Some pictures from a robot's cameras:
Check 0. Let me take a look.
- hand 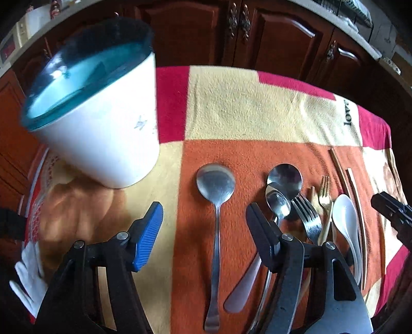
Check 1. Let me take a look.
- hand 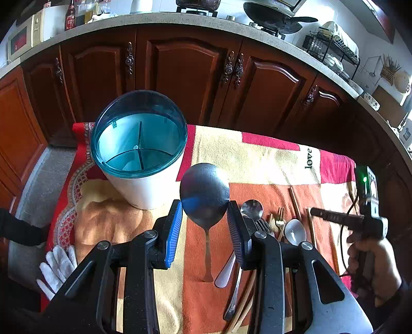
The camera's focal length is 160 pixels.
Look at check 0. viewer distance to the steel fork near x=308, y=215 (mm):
133
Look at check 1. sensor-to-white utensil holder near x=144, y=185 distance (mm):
166
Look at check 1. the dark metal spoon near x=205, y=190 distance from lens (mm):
115
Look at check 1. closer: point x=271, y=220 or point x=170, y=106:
point x=170, y=106
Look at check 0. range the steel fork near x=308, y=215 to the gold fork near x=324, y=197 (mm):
52
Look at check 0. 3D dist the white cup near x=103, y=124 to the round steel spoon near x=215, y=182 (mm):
114
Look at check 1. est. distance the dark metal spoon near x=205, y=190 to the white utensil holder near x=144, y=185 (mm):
83
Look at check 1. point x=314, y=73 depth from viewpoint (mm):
513
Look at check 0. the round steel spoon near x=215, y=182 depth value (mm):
158
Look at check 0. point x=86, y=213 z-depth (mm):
136
